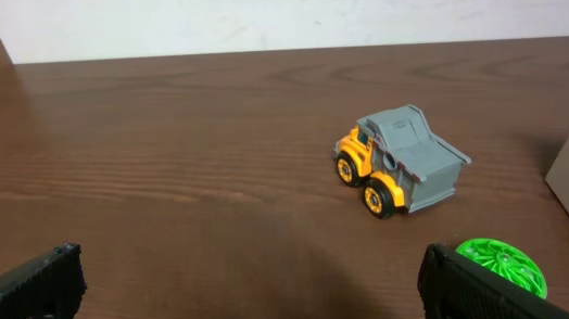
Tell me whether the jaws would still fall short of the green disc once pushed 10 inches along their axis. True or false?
false

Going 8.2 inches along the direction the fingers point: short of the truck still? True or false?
false

